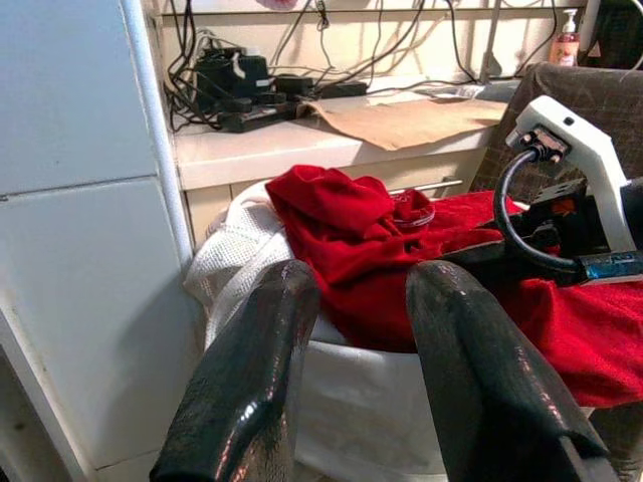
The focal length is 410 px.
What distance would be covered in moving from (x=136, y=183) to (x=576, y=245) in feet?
0.952

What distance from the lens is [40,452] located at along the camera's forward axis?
351mm

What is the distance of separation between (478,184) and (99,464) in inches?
25.91

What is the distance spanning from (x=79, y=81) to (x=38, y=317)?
0.176m

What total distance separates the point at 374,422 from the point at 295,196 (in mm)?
179

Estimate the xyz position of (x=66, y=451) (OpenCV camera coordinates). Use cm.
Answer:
(-23.3, 18.6, 36.2)

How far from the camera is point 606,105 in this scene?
54.4cm

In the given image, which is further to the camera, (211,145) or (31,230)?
(211,145)

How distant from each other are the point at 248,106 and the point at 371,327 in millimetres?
551

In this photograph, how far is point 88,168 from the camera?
27.1 centimetres

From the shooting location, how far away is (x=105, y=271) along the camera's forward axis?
307mm

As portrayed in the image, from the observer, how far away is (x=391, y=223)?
0.356m

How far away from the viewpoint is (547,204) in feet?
0.801

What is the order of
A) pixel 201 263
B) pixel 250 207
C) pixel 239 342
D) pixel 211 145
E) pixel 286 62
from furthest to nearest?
1. pixel 286 62
2. pixel 211 145
3. pixel 250 207
4. pixel 201 263
5. pixel 239 342

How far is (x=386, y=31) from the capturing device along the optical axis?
1057mm

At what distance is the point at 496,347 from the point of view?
0.063 meters

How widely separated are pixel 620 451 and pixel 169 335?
0.540 meters

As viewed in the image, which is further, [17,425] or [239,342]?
[17,425]

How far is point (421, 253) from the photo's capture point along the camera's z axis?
11.29 inches

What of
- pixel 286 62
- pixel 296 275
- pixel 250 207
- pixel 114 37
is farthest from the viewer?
pixel 286 62

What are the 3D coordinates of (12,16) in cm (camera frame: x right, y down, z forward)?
(-17.4, -12.7, 22.3)

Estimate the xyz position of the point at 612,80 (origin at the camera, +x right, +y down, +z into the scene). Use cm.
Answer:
(38.9, -22.3, 54.5)
